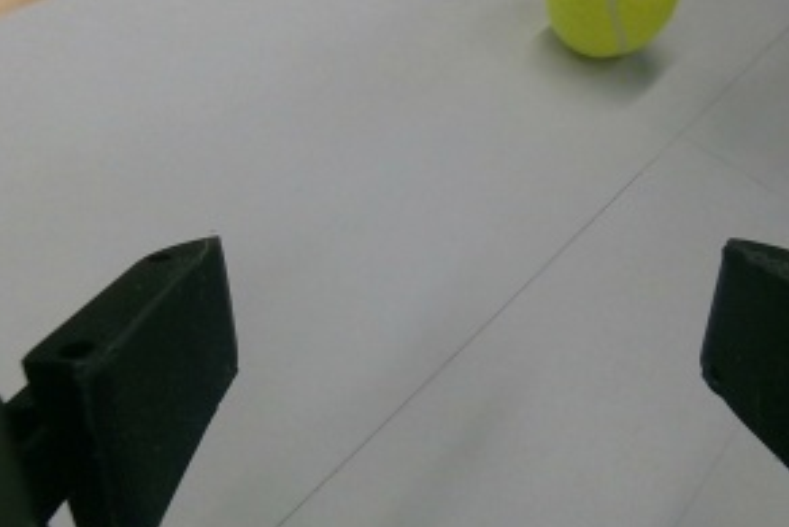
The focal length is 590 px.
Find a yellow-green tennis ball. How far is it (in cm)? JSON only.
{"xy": [606, 31], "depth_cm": 28.5}
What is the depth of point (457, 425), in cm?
19.9
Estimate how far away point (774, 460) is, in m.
0.202
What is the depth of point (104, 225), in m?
0.233
